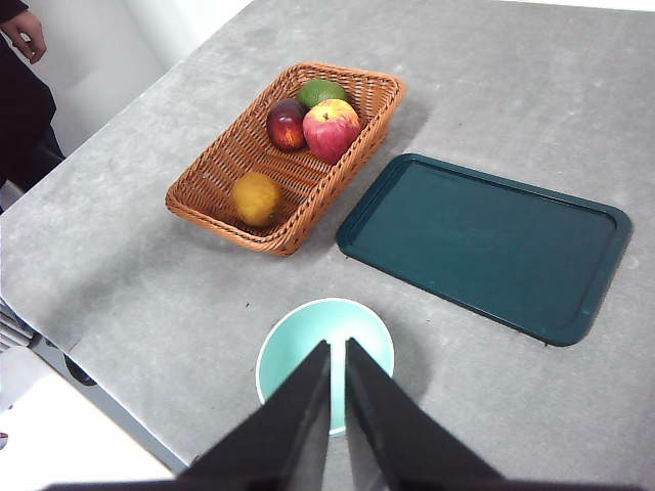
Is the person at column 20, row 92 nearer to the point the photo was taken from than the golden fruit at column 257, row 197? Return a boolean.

false

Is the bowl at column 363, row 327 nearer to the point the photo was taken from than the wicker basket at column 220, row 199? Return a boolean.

true

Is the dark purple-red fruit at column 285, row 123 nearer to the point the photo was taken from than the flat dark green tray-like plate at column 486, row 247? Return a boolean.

false

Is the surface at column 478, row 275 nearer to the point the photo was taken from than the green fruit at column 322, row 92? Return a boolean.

true

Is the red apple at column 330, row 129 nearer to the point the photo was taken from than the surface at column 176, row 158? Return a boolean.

true

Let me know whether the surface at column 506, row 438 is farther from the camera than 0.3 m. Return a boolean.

true

